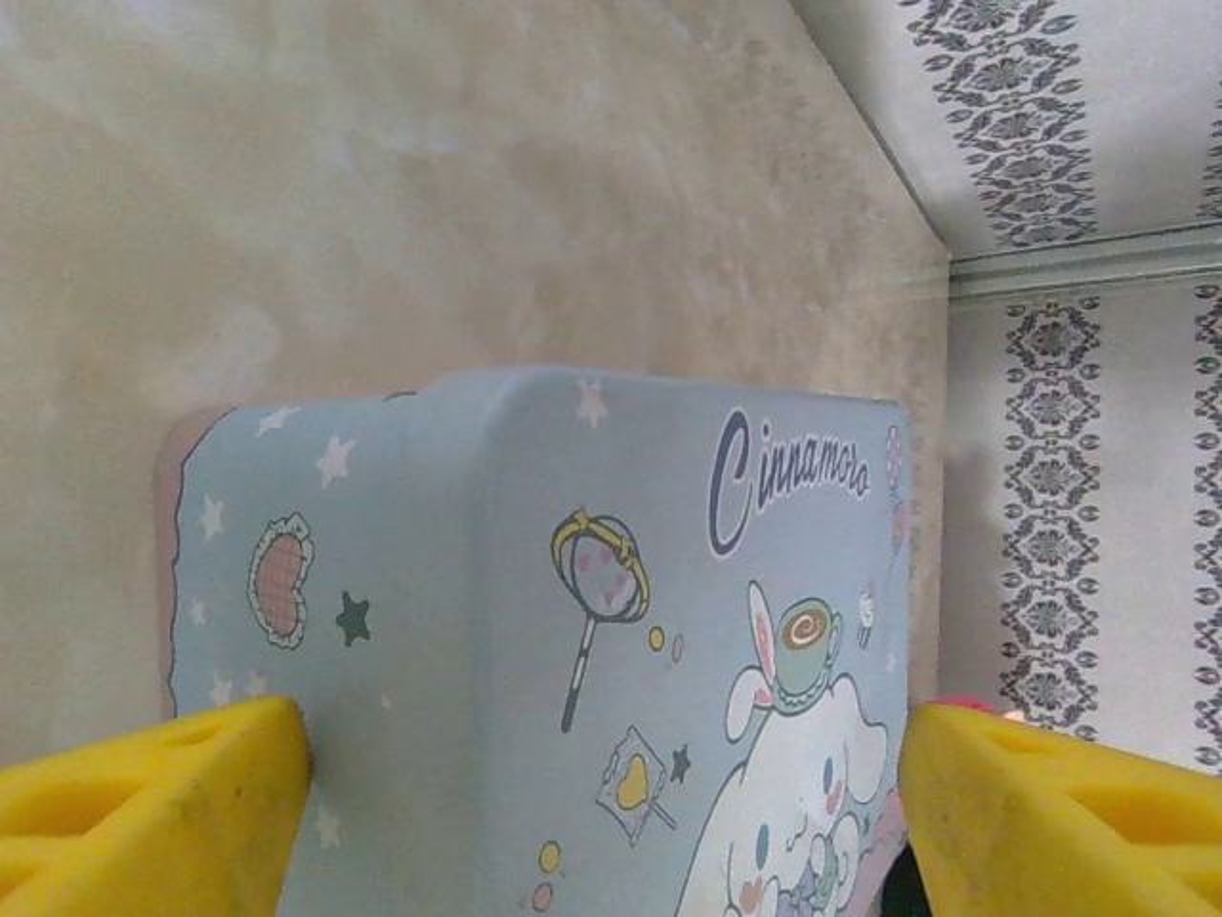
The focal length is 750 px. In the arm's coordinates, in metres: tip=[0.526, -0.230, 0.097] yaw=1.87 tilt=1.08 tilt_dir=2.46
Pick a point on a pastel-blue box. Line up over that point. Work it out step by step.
Pastel-blue box: pixel (573, 574)
Spot straight below the gripper: (604, 739)
Offset right in the picture: about -0.007 m
Offset up in the picture: about 0.021 m
Picture right, in the arm's axes = (cos(yaw), sin(yaw)) = (cos(1.87), sin(1.87)) = (-0.295, 0.956)
Picture up, in the arm's axes = (-sin(yaw), cos(yaw)) = (-0.956, -0.295)
Move = offset right * picture right + offset up * picture up = -0.007 * (-0.295, 0.956) + 0.021 * (-0.956, -0.295) = (-0.018, -0.013) m
Target = tip + move = (0.526, -0.230) + (-0.018, -0.013) = (0.508, -0.243) m
Distance to move = sqrt((-0.018)^2 + (-0.013)^2) = 0.022 m
Lined up already (within 0.02 m)? 0.022 >= 0.02, so no
